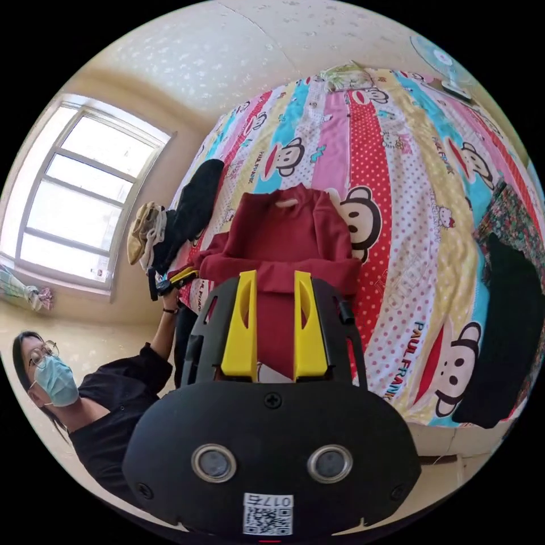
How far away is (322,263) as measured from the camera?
0.292 m

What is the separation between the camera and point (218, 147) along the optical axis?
2.809 ft

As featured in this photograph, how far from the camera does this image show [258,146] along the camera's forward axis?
58.4 cm

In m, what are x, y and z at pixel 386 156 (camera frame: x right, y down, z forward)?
(0.314, -0.327, 0.282)

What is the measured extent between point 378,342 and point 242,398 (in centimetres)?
31.6

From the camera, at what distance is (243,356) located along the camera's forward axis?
0.065 m

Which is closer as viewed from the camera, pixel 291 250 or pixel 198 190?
pixel 291 250

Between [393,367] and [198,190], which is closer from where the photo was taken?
[393,367]

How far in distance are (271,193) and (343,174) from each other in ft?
0.735

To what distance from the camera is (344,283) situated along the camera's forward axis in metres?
0.266

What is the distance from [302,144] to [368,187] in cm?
33.0

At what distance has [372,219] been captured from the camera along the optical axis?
0.303m

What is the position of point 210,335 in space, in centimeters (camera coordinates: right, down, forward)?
(-3.0, 2.8, 7.3)

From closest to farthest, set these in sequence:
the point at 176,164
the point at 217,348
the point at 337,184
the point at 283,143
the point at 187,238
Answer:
the point at 217,348
the point at 337,184
the point at 283,143
the point at 187,238
the point at 176,164

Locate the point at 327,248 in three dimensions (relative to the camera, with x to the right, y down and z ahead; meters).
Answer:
(0.122, -0.063, 0.323)

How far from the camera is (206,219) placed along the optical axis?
0.651 metres

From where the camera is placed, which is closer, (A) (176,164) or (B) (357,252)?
(B) (357,252)

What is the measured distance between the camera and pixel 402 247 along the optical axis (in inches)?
10.13

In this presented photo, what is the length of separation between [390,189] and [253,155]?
1.915 ft

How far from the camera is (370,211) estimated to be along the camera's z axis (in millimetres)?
306

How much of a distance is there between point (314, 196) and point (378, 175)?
0.183m

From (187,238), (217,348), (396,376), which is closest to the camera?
(217,348)
